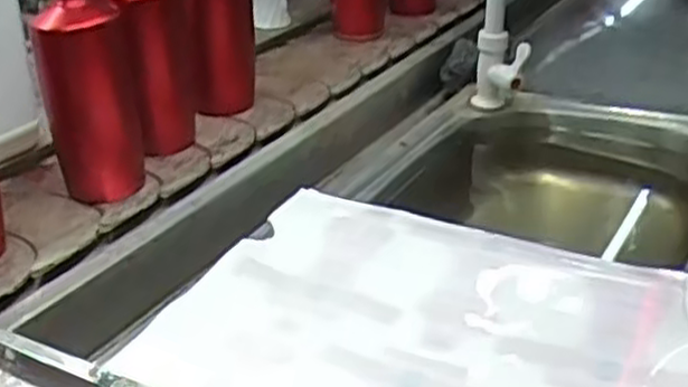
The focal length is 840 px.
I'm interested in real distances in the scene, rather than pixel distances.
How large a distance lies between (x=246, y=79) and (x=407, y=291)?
0.46 meters

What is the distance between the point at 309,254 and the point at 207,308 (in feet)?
0.34

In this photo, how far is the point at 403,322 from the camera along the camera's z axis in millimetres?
606

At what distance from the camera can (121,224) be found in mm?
736

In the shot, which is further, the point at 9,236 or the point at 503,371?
the point at 9,236

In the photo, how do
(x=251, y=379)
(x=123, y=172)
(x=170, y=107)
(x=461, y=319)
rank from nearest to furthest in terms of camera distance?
(x=251, y=379), (x=461, y=319), (x=123, y=172), (x=170, y=107)

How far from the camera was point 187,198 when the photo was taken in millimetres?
772

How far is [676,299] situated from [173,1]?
0.56m

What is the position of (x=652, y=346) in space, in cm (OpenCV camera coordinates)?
(20.1, 9.9, 56.3)

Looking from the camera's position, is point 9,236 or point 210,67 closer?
point 9,236

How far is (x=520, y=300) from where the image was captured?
621mm

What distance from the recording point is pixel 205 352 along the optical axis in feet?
1.88

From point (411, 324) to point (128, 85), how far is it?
0.37 metres

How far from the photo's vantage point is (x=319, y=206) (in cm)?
75.3

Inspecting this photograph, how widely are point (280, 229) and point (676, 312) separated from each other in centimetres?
31.5

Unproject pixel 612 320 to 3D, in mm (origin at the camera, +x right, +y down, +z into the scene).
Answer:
(183, 87, 589)

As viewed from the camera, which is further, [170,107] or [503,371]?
[170,107]

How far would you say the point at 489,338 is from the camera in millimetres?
587

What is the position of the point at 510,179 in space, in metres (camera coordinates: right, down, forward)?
(0.186, -0.016, 0.955)

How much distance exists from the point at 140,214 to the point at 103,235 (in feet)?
0.13

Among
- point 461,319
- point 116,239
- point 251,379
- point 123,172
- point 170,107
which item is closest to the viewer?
point 251,379

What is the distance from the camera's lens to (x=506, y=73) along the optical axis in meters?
1.01

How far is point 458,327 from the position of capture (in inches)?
23.62
